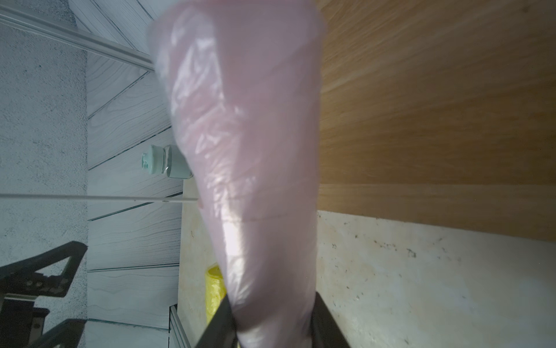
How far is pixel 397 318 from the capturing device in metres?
0.136

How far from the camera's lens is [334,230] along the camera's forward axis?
6.98 inches

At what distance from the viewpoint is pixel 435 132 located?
4.54 inches

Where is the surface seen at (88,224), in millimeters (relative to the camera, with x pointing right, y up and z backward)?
(-493, -98, -517)

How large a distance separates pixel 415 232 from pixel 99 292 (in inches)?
29.61

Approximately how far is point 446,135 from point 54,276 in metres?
0.375

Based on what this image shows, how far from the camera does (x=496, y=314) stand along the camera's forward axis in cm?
10.0

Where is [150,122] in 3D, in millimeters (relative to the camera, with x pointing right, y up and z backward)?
(-372, 175, -585)

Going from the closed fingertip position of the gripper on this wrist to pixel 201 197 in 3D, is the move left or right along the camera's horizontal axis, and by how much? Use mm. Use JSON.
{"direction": "left", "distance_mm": 25}

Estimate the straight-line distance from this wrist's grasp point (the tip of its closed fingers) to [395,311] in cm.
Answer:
10.0

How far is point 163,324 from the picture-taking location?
64.6 cm

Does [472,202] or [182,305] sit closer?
[472,202]

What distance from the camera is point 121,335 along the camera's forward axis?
1.888 feet

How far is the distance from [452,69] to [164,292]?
806 mm

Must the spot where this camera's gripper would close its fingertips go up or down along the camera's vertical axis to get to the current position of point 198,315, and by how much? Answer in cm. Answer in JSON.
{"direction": "down", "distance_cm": 23.5}

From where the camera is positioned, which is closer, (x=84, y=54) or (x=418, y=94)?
(x=418, y=94)

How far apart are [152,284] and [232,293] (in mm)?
713

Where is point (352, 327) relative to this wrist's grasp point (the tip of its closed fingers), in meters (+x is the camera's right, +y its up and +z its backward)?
(0.065, -0.060, -0.066)

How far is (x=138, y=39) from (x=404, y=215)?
690mm

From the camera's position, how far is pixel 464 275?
11.0cm

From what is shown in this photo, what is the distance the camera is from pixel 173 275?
25.81 inches

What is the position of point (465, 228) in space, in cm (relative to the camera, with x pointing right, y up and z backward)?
(10.3, -2.2, -10.5)

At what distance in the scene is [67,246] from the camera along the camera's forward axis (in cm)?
20.8

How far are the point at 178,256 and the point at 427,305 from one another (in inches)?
27.60

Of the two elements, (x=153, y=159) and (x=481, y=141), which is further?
(x=153, y=159)

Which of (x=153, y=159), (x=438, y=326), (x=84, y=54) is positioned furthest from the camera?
(x=84, y=54)

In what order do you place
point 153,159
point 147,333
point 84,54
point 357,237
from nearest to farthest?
point 357,237 → point 153,159 → point 84,54 → point 147,333
